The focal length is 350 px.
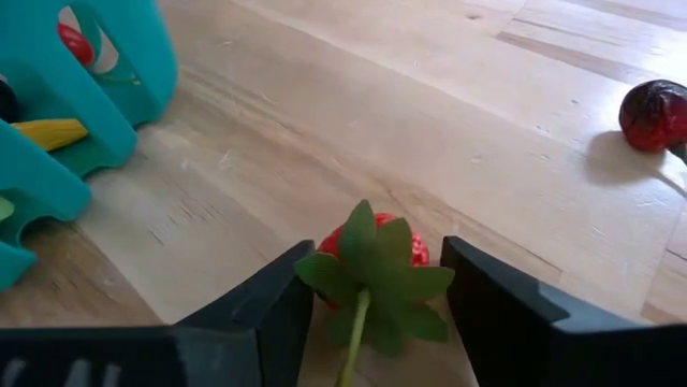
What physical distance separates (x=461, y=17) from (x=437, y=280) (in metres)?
0.140

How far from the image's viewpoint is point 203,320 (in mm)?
60

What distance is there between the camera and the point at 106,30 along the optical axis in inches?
4.44

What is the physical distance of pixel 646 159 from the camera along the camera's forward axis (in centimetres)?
12.1

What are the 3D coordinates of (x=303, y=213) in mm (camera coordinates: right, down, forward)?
(-17, 7, 124)

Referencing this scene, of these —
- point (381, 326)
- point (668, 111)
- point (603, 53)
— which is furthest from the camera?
point (603, 53)

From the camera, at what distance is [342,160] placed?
0.134 metres

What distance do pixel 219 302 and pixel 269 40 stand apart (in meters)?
0.147

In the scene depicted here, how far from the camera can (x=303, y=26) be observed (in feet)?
0.584

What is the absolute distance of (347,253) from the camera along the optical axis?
3.30 inches

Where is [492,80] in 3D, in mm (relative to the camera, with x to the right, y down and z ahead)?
(60, -48, 147)

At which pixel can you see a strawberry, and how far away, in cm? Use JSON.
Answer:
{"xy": [369, 258], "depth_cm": 8.3}

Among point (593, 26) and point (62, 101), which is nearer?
point (62, 101)

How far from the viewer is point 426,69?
154mm

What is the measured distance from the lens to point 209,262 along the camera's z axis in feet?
0.388

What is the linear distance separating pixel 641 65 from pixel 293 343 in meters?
0.172

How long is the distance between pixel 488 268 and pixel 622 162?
80 mm
